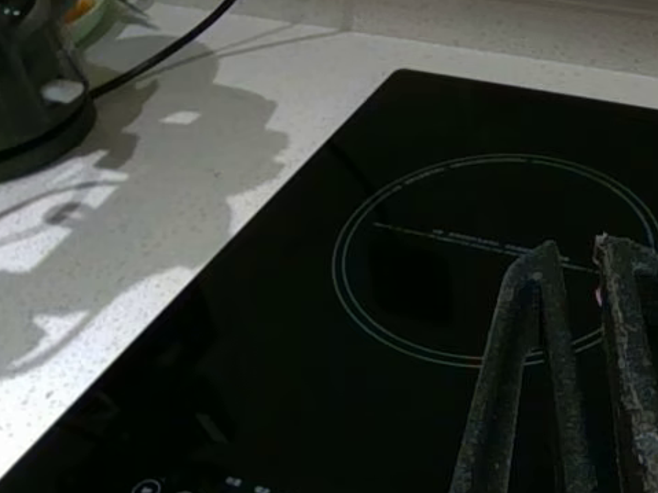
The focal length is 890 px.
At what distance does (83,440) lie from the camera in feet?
1.51

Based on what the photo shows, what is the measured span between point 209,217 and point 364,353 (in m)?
0.17

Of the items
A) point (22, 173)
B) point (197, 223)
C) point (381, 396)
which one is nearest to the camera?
point (381, 396)

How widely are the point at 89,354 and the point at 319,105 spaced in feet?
0.86

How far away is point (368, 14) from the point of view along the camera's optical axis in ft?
2.46

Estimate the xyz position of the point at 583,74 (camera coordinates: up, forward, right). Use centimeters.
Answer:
(12.9, 64.4, 18.9)

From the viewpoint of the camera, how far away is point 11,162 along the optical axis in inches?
25.76

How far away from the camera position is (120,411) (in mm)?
470

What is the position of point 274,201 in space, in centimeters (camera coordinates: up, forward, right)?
(2.8, 59.1, -3.2)

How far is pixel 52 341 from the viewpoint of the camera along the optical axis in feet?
1.74

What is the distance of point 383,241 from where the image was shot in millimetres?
536

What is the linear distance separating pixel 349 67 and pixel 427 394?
0.35 metres

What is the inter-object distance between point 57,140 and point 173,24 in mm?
205

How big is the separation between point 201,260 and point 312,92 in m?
0.20

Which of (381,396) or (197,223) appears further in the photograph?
(197,223)

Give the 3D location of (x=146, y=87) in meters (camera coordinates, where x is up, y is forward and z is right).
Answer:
(0.124, 0.749, -0.137)

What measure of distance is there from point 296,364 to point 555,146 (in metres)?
0.24

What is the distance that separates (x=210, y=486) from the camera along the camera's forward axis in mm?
420

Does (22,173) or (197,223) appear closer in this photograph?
(197,223)

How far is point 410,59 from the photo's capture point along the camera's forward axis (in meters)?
0.71

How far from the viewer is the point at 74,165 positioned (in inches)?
26.45

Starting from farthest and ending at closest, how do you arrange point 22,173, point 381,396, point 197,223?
1. point 22,173
2. point 197,223
3. point 381,396
